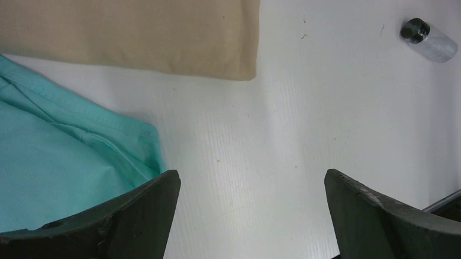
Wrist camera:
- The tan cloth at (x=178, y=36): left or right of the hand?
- Left
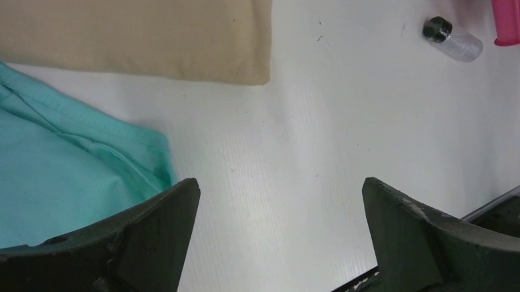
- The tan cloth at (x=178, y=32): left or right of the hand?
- Left
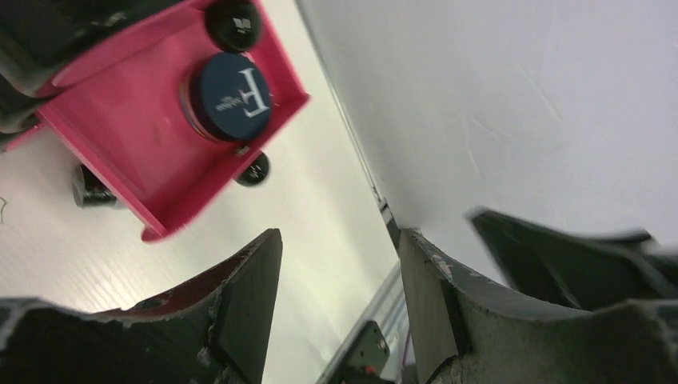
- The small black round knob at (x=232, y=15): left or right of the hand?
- Left
